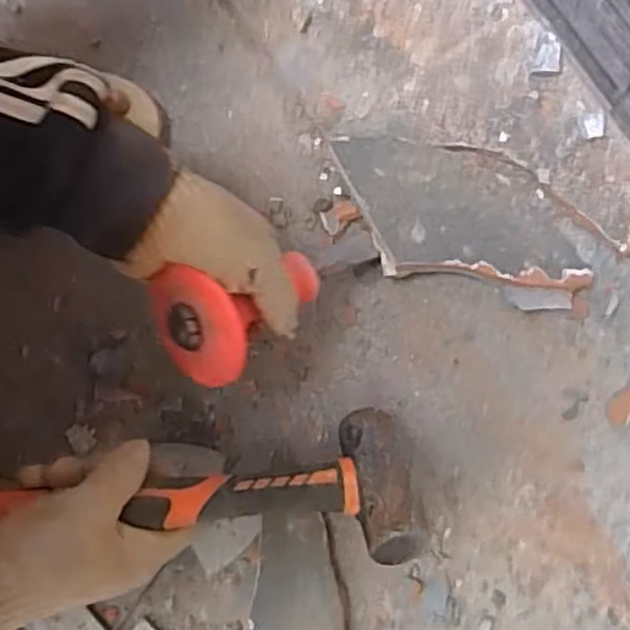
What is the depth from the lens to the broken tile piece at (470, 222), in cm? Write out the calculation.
Edge pixels: (361, 218), (612, 242)
Real size across the view ≈ 18.2 cm
Size in pixels = sqrt((612 - 361)^2 + (242 - 218)^2) = 252 px
Focal length ≈ 750 px
Depth = focal length * real size / size in pixels = 750 * 18.2 / 252 = 54.2 cm
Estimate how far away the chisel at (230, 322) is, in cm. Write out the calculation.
Edge pixels: (149, 305), (379, 263)
Real size across the view ≈ 15.1 cm
Size in pixels = sqrt((379 - 149)^2 + (305 - 263)^2) = 234 px
Depth = focal length * real size / size in pixels = 750 * 15.1 / 234 = 48.4 cm
